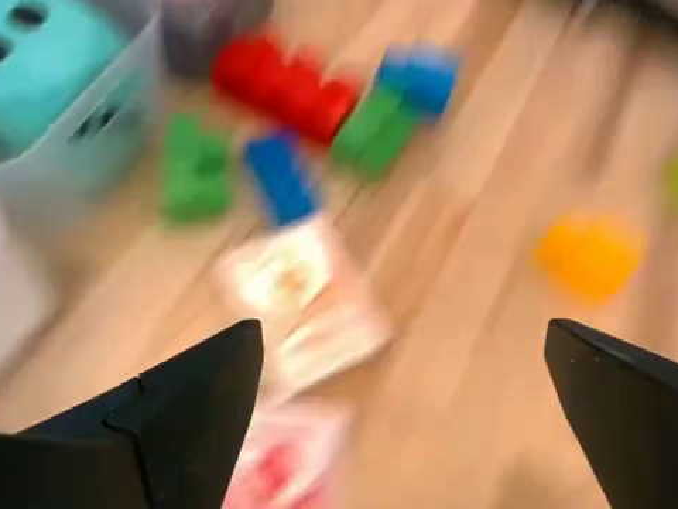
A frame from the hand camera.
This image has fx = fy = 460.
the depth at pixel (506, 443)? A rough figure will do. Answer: Roughly 27 cm.
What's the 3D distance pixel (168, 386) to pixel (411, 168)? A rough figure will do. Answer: 30 cm
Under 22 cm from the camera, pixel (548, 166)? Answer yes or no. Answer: no
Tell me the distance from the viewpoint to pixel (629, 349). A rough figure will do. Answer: About 8 cm.
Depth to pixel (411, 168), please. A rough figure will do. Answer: Its depth is about 35 cm.
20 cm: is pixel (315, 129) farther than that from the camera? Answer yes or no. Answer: yes
